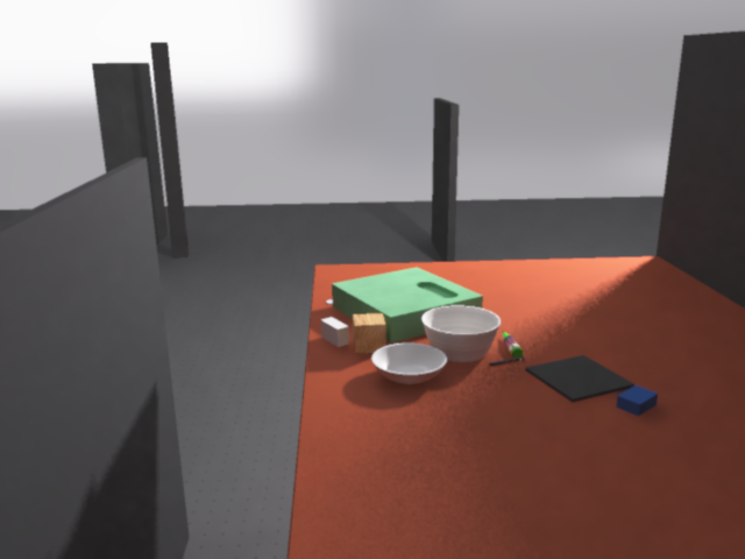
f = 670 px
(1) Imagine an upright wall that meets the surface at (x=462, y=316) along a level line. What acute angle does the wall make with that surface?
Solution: 17°.
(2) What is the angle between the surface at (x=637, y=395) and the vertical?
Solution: 90°.
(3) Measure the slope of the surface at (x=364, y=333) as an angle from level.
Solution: 90°.
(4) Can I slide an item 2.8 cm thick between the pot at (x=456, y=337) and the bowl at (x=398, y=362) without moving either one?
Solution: No.
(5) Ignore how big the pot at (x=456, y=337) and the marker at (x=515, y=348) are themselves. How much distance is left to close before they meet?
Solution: 2.3 cm.
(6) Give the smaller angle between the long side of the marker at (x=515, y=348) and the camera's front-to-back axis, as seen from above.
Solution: 4°.
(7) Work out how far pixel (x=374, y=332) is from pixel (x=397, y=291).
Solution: 16.6 cm.
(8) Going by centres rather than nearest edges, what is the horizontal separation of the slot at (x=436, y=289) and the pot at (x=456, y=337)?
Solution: 16.3 cm.
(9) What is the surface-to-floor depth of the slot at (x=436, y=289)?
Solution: 1.0 cm.
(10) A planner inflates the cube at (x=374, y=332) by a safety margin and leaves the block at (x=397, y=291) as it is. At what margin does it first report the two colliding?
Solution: 0.6 cm.
